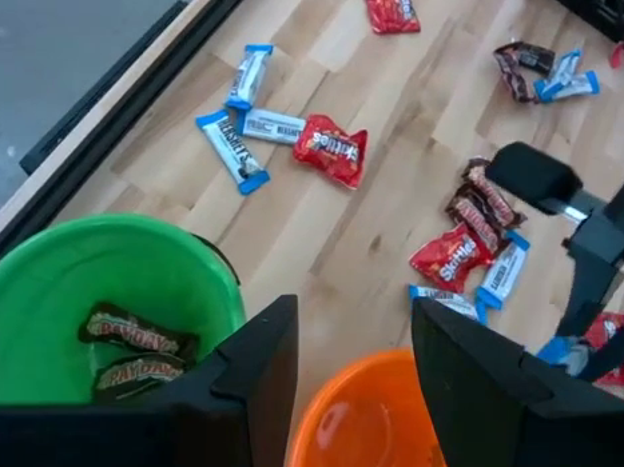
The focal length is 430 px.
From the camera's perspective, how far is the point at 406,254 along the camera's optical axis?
1.554 feet

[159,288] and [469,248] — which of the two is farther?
[469,248]

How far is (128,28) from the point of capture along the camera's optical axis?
1.36 metres

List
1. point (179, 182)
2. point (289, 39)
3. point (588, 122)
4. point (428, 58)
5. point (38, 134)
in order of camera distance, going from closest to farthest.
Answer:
point (179, 182) < point (289, 39) < point (428, 58) < point (588, 122) < point (38, 134)

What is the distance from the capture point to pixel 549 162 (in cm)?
22.7

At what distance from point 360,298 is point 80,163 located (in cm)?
30.0

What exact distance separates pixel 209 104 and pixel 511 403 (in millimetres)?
455

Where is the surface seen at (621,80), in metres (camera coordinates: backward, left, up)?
(-0.617, -0.449, 0.222)

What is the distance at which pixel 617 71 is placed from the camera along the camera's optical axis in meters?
0.62

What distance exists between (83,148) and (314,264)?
0.25 m

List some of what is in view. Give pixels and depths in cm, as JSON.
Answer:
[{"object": "green basket", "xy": [46, 274], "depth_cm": 29.4}]

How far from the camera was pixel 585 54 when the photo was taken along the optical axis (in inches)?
24.13

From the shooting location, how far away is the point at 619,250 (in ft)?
0.68

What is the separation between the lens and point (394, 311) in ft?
1.49

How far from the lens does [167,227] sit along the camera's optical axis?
0.947 ft

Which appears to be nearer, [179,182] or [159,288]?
[159,288]

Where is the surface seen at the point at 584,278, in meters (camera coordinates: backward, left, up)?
(-0.217, -0.139, -0.023)

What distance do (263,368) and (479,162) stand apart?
1.603 feet
